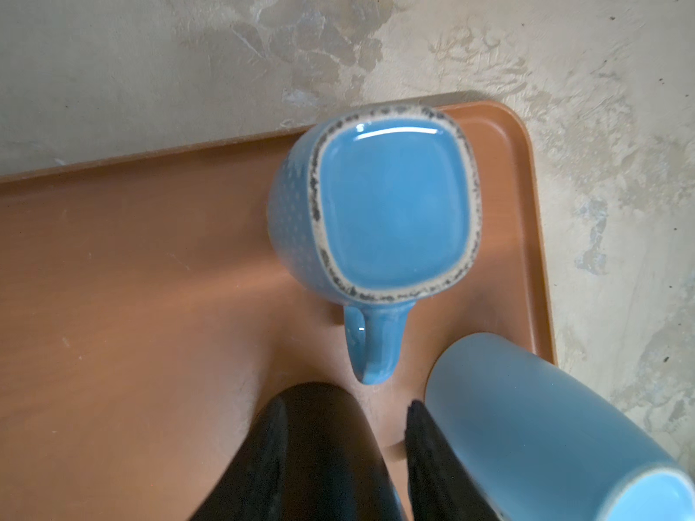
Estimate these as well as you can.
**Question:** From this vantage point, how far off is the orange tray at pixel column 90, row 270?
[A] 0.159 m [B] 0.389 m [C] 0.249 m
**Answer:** [A]

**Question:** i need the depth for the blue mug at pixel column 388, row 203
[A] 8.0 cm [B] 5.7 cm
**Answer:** [A]

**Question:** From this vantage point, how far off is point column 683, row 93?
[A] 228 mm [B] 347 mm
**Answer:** [A]

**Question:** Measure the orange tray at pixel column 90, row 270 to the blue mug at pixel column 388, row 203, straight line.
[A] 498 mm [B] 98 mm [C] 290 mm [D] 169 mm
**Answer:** [D]

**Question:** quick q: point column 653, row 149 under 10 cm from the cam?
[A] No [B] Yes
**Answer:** [A]

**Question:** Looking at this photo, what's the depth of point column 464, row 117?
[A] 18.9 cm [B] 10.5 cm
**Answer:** [A]

